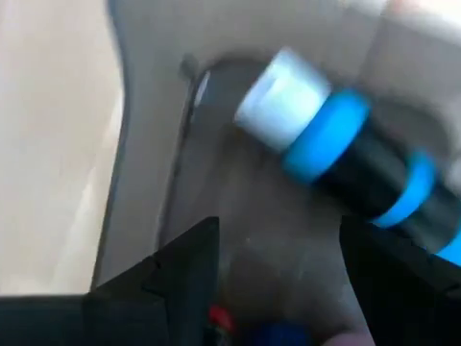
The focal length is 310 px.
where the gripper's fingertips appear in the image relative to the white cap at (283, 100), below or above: below
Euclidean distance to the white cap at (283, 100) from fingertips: 4 centimetres
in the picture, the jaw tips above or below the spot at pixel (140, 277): above
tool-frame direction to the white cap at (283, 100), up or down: up
